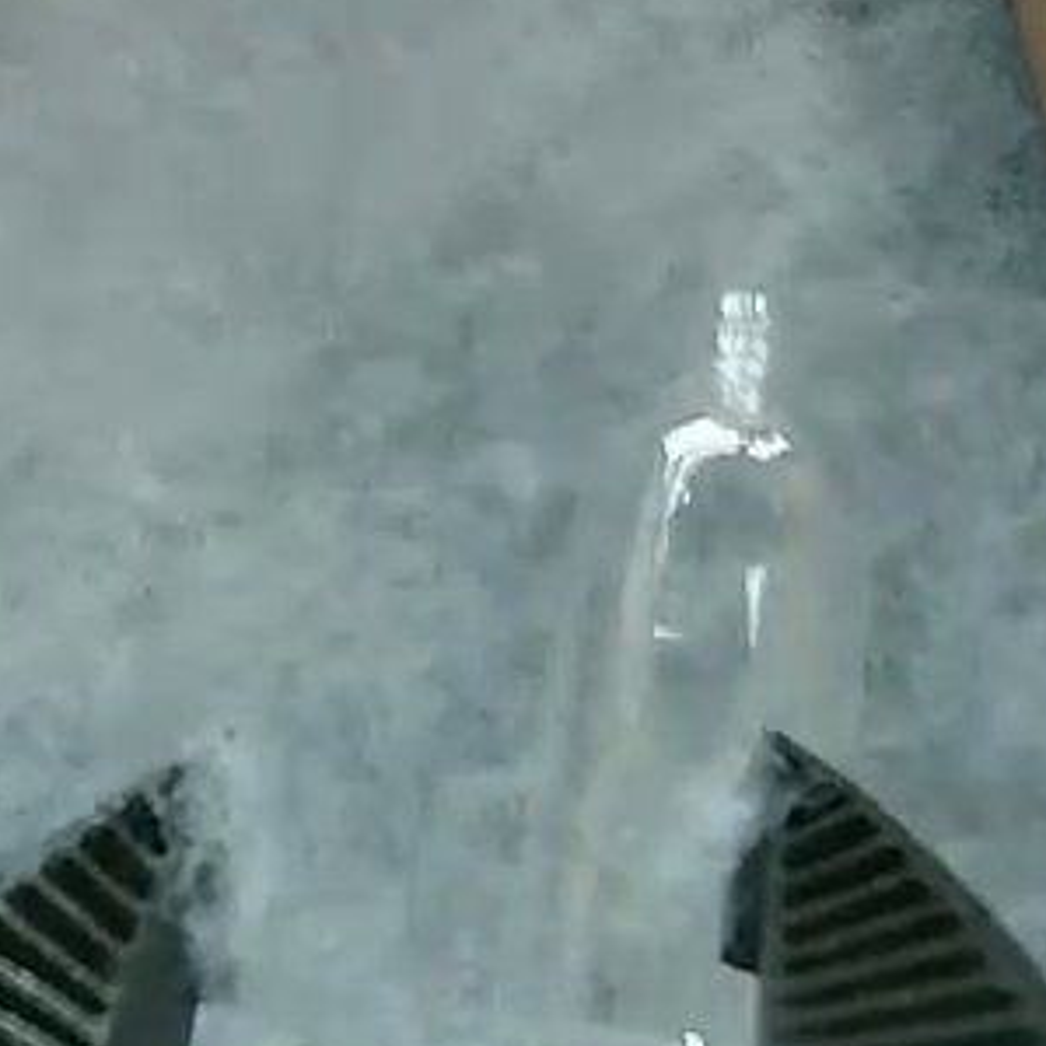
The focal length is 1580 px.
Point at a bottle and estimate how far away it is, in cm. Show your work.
Location: (732, 603)
Endpoints: (595, 651), (863, 674)
Apparent size = √((863 - 595)² + (674 - 651)²) = 269 px
Actual size ≈ 3.7 cm
Depth = focal length · actual size / apparent size = 1580 · 3.7 / 269 = 21.7 cm
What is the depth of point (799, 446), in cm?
23.4
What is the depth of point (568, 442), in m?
0.25
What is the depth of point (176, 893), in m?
0.12
